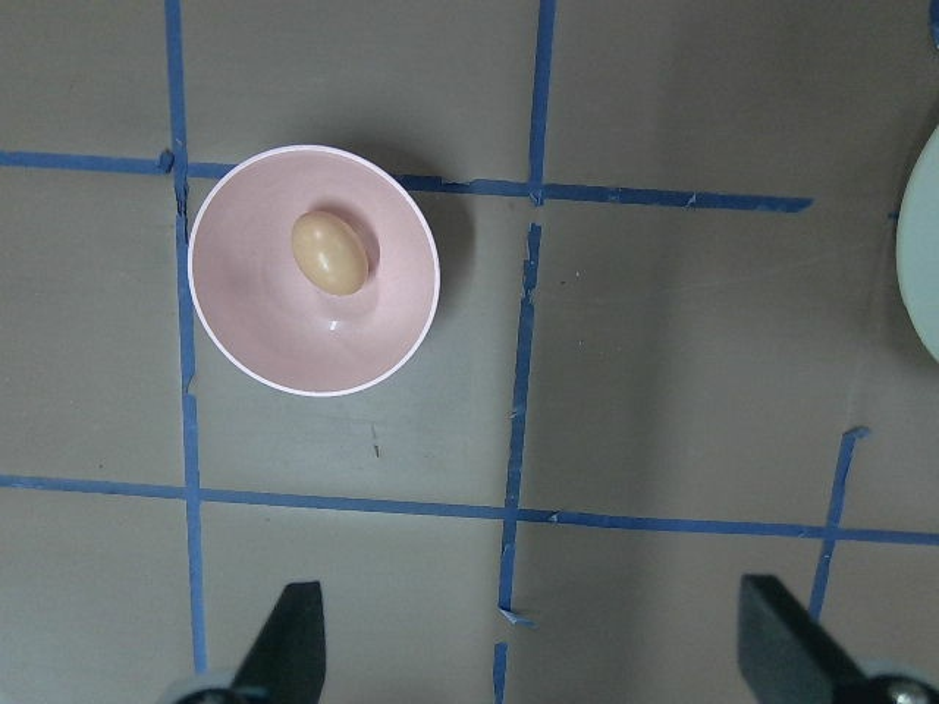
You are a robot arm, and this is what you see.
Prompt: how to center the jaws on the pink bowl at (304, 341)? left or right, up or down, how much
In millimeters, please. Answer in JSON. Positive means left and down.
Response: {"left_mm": 124, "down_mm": -36}

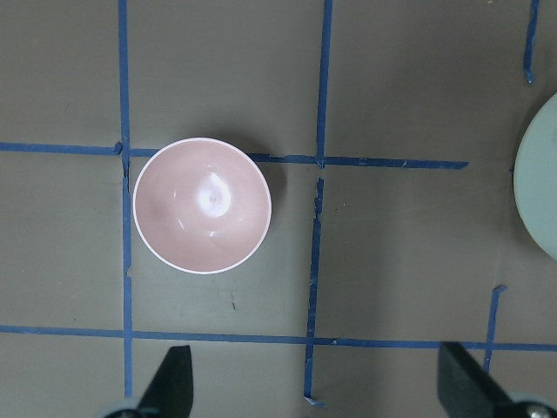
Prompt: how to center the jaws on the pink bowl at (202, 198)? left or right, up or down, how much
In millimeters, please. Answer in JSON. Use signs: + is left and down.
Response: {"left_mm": 109, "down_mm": -37}

